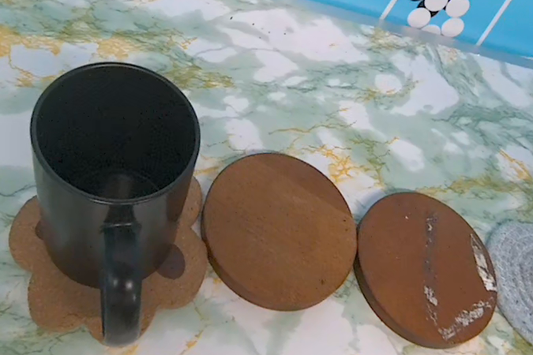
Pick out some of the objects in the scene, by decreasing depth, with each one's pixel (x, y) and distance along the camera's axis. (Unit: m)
round brown wooden coaster: [421, 267], 0.378 m
round brown wooden coaster: [279, 233], 0.361 m
black mug: [115, 146], 0.319 m
flower-shaped cork coaster: [57, 303], 0.302 m

